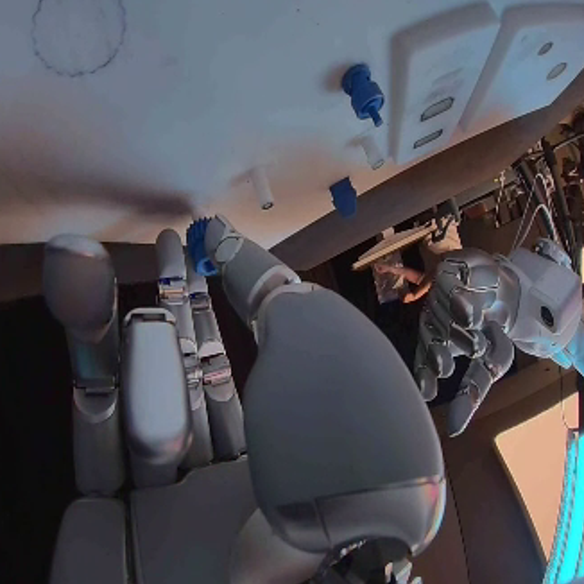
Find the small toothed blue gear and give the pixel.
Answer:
(197, 239)

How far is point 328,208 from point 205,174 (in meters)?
0.17

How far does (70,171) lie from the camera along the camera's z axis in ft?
0.19

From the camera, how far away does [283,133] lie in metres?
0.11

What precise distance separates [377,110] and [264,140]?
52 millimetres

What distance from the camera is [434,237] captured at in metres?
1.45

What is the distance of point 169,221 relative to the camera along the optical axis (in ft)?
0.42

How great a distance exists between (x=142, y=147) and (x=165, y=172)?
1.9 centimetres

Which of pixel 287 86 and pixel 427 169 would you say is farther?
pixel 427 169

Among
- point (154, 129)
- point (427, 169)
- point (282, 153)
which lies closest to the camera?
point (154, 129)

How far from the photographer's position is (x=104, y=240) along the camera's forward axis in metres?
0.10

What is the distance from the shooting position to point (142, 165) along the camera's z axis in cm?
7.9

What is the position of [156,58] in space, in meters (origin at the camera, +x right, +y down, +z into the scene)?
(-0.033, -0.052, 0.047)

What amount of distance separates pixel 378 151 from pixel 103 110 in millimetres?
146

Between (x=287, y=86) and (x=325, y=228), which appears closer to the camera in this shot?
(x=287, y=86)

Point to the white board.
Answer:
(278, 31)

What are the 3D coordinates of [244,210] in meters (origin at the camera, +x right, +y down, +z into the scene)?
(-0.033, -0.047, 0.167)

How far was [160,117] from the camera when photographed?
0.07 m

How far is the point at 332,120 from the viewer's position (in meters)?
0.12
